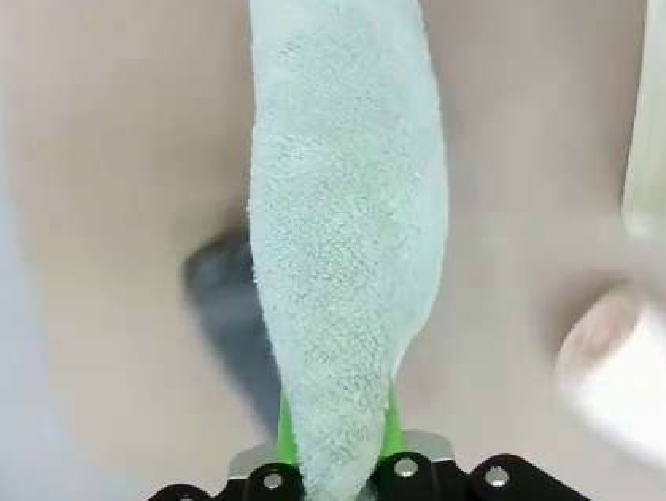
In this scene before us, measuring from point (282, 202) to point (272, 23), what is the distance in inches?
2.60

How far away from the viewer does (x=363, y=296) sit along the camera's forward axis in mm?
132

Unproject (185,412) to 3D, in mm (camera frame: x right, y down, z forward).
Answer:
(-123, 138, 463)

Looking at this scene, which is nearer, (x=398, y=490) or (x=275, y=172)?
(x=398, y=490)

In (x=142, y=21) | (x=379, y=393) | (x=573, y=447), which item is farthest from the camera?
(x=573, y=447)

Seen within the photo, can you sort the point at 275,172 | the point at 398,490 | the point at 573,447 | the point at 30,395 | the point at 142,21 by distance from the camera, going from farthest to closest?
the point at 30,395 > the point at 573,447 > the point at 142,21 > the point at 275,172 > the point at 398,490

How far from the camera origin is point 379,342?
0.421 feet

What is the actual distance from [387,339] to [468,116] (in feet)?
0.761

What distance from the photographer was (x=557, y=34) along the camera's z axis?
0.301 meters

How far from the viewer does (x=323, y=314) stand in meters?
0.129

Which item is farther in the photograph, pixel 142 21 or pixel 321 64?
pixel 142 21

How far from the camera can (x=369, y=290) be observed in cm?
13.3

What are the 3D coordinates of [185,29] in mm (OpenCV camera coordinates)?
(-88, -134, 324)

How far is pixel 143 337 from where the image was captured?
1.420 ft

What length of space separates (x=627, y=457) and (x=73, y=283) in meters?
0.481

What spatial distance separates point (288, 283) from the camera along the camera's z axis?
5.31 inches

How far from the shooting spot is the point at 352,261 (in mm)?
135

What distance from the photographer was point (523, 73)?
1.029 feet

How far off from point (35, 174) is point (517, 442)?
42.7cm

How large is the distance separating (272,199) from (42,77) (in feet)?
0.947

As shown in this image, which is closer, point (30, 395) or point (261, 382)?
point (261, 382)

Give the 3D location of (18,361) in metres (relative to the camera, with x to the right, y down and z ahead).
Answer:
(-1.026, 0.372, 1.674)

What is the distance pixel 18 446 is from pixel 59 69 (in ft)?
6.662
